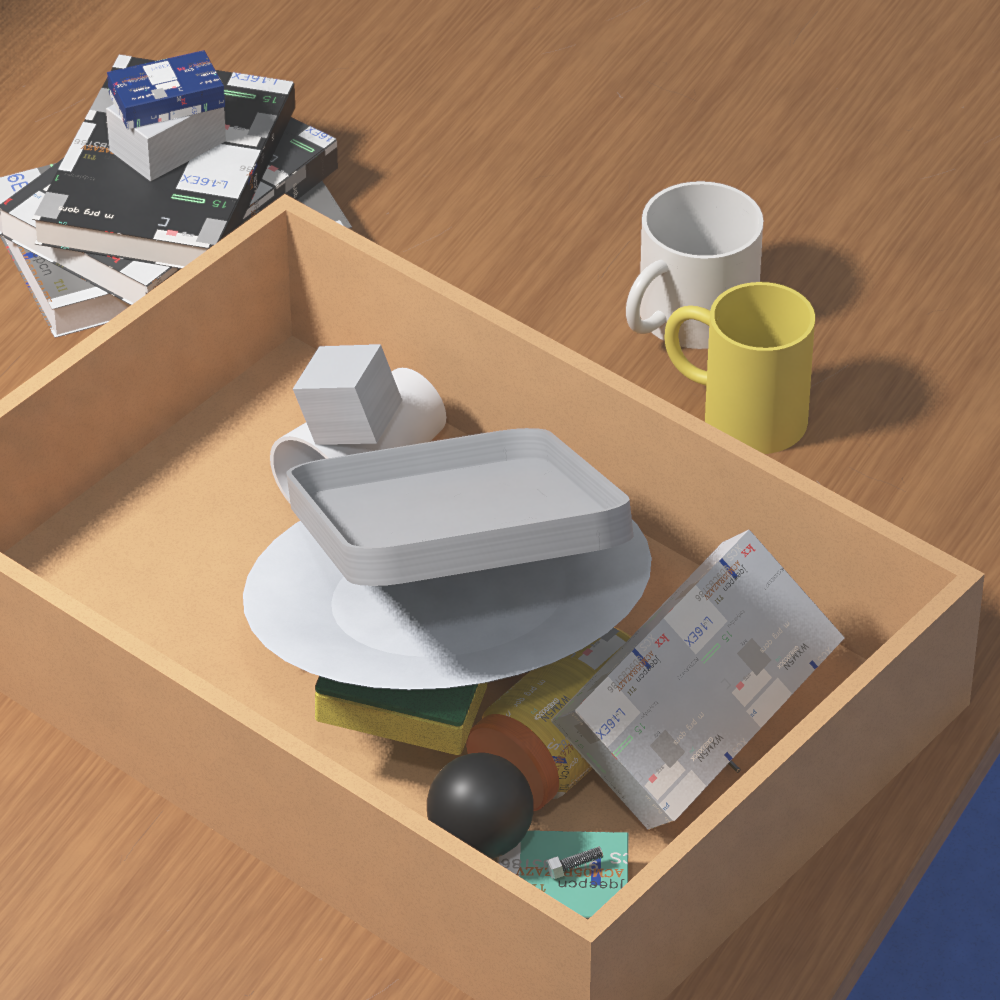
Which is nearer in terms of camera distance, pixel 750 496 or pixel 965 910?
pixel 750 496

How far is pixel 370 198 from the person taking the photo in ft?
9.991

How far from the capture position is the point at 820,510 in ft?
8.642

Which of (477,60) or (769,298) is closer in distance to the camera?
(769,298)

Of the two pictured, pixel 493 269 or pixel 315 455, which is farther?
pixel 493 269

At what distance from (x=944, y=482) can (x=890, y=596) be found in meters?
0.205

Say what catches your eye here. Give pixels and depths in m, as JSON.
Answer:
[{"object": "bolt", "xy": [572, 861], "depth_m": 2.506}, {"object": "tray", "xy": [457, 506], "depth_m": 2.592}]

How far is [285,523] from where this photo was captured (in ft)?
9.130

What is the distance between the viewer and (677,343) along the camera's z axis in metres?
2.853

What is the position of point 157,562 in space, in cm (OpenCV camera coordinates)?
(-23.3, 4.3, 275.5)

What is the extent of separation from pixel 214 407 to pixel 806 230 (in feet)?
1.560

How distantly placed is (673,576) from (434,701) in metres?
0.267

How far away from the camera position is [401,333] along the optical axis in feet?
9.302

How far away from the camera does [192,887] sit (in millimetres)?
2545

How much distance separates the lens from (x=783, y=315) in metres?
2.836

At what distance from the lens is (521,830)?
98.26 inches

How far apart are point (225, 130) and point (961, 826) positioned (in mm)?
1013

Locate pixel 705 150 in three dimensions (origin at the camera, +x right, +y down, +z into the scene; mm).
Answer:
(157, -267, 3088)
